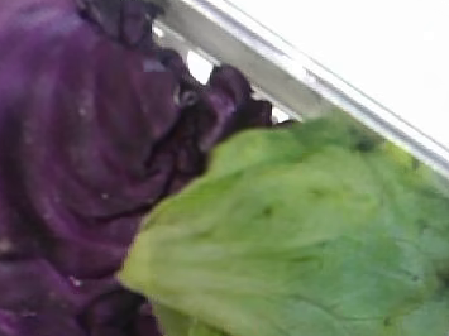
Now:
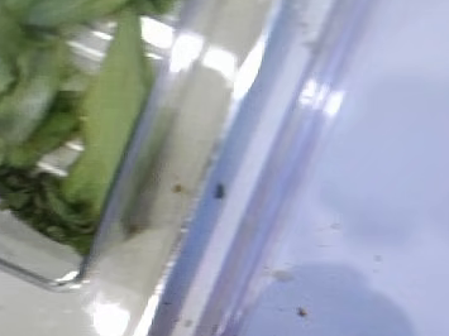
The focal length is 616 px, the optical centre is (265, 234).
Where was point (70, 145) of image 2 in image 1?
out of view
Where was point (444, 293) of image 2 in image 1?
out of view
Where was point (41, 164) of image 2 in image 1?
out of view
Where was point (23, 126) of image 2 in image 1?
out of view
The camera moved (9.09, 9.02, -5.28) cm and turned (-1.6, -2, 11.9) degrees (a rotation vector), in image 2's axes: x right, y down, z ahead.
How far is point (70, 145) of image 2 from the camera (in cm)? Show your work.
In image 1: out of view, so can't triangulate
Estimated depth ≈ 23.8 cm
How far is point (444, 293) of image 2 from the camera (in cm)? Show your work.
In image 1: out of view, so can't triangulate
Estimated depth ≈ 24.1 cm
